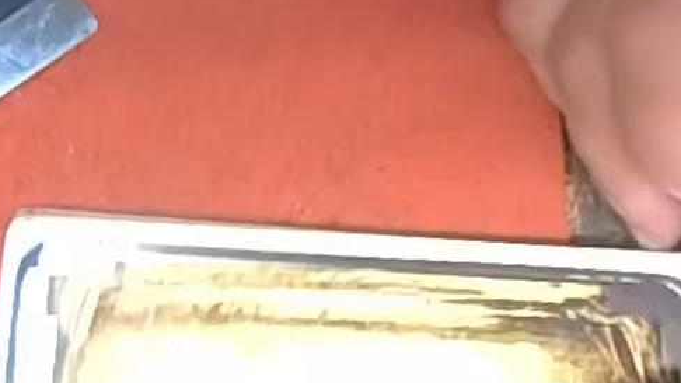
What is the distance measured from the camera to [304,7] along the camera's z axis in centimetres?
25.2

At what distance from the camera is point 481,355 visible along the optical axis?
0.235 m

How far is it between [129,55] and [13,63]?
2.9 centimetres

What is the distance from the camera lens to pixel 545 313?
236mm

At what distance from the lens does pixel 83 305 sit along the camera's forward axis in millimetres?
237

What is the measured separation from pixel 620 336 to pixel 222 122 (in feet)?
0.340

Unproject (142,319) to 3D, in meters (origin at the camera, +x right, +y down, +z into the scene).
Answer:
(-0.046, 0.030, 0.238)

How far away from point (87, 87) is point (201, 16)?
3.3 centimetres

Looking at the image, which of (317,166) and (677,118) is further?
(317,166)

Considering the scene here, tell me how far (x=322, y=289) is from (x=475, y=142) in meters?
0.050

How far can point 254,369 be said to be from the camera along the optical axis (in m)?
0.236

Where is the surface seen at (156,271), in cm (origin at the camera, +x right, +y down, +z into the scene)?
(-4.3, 1.9, 23.9)

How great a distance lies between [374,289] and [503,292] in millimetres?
29

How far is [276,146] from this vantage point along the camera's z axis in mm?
246

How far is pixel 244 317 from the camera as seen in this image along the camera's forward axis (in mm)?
237

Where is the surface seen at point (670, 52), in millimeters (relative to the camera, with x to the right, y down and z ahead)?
(55, -23, 175)

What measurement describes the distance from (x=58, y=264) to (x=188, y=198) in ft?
0.112

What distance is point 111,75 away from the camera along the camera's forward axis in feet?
0.820

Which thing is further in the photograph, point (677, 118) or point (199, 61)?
point (199, 61)

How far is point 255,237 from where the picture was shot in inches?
9.30

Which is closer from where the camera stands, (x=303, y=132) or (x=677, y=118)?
(x=677, y=118)
